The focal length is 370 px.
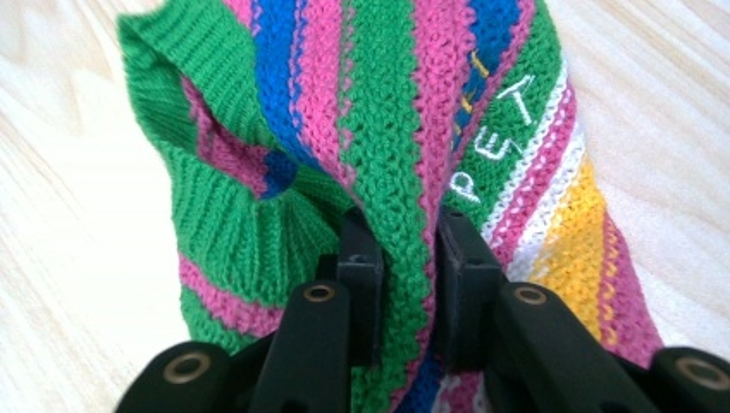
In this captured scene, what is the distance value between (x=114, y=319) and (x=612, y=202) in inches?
6.31

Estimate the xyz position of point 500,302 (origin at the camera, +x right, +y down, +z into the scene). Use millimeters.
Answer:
(25, 17, 68)

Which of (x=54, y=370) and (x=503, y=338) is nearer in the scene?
(x=503, y=338)

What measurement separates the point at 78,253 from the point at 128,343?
0.121 feet

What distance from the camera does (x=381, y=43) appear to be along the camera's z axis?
9.4 centimetres

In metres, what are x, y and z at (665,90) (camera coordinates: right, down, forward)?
(0.096, -0.037, 0.118)

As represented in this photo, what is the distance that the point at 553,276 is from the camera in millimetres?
89

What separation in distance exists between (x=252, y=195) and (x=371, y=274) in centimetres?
4.2

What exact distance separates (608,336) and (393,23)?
0.089 metres

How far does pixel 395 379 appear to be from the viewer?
0.268ft

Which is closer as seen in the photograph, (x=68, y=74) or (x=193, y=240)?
(x=193, y=240)

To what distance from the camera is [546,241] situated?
9.4 cm

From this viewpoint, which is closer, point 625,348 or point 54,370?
point 625,348

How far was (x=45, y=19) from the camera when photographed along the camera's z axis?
14.9 centimetres

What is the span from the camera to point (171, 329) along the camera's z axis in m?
0.120

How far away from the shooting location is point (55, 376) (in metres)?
0.121

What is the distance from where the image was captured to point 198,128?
11.2cm
